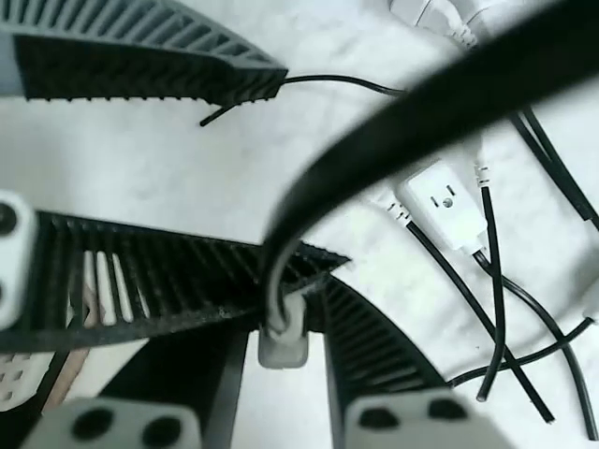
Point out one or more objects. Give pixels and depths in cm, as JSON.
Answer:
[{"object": "small white black-corded plug", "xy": [282, 345], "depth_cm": 12.1}, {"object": "white rectangular socket", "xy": [442, 205], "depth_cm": 23.8}]

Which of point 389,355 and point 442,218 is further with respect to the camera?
point 442,218

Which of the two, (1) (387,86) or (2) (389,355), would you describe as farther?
(1) (387,86)

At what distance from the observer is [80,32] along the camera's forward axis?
8.2 cm

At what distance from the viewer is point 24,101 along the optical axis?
0.257 meters

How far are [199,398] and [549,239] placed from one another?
0.246 metres

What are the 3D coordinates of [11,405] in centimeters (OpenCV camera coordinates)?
(-15.4, 9.4, 21.8)

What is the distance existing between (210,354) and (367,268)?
16.4 cm

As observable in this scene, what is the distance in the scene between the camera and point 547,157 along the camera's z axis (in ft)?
0.874

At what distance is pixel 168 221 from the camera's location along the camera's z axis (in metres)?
0.249

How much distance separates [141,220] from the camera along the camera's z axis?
248 millimetres

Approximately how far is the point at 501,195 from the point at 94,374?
25.9 cm

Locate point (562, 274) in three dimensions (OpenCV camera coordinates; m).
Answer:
(0.154, 0.030, 0.256)

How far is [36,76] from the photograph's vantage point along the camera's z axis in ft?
0.264

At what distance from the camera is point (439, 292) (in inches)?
9.84

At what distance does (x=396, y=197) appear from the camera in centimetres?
24.6

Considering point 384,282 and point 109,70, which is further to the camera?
point 384,282
